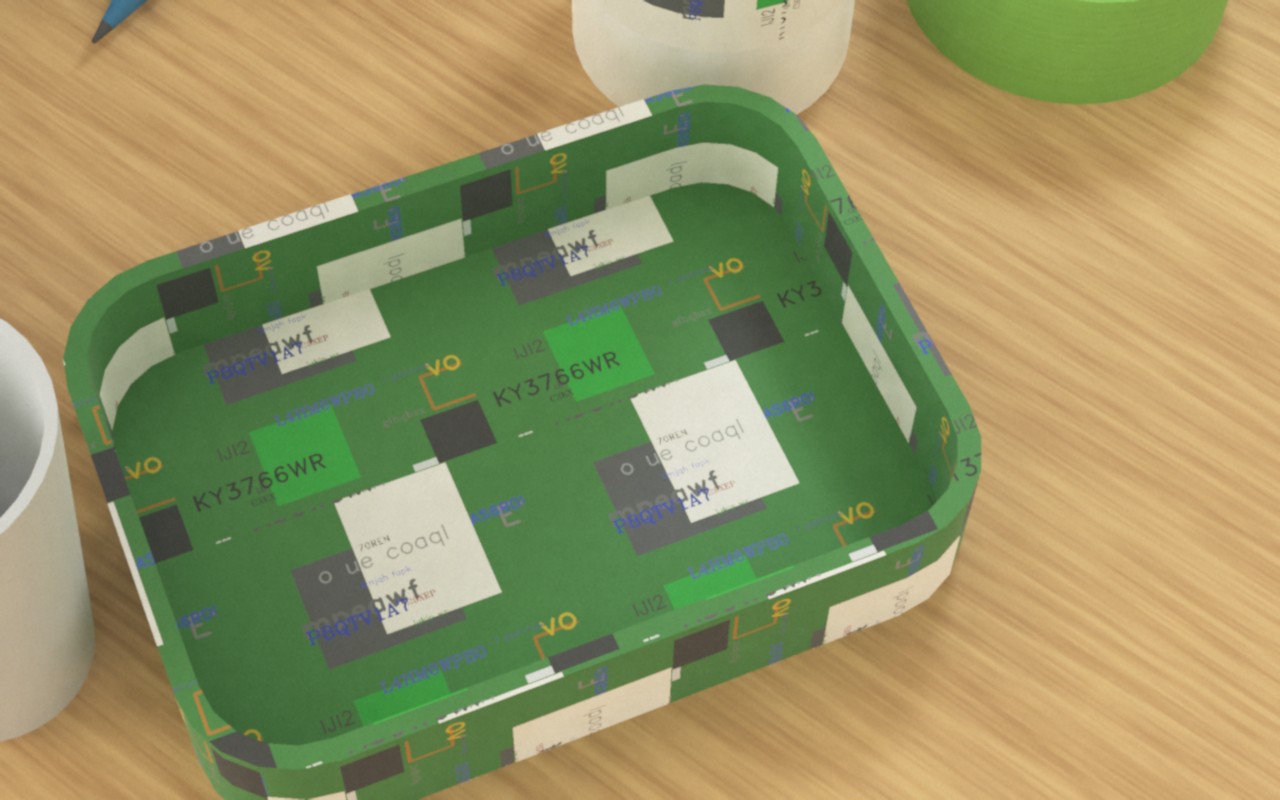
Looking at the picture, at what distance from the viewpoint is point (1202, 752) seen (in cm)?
63.4

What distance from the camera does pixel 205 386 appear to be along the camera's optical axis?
685mm

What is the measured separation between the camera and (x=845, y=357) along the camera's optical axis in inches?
27.28

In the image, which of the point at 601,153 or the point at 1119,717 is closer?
the point at 1119,717

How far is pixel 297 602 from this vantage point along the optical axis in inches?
25.58

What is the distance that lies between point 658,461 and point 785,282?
7.2 cm

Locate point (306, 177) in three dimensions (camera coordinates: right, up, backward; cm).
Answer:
(-10.1, 6.8, -72.7)

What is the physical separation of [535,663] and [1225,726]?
0.187 meters

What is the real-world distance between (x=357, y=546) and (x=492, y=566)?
0.124 ft

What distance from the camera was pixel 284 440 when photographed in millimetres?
676

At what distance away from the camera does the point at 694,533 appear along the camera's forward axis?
26.07 inches

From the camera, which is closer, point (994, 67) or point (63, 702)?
point (63, 702)

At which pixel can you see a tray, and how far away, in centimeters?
[518,447], 67.6 centimeters

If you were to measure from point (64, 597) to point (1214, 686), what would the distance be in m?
0.302

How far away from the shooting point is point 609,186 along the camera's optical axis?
70.9 centimetres

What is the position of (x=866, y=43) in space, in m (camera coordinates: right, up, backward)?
(0.072, 0.113, -0.758)

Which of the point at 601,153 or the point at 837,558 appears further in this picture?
the point at 601,153

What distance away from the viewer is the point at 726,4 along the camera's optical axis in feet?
2.248
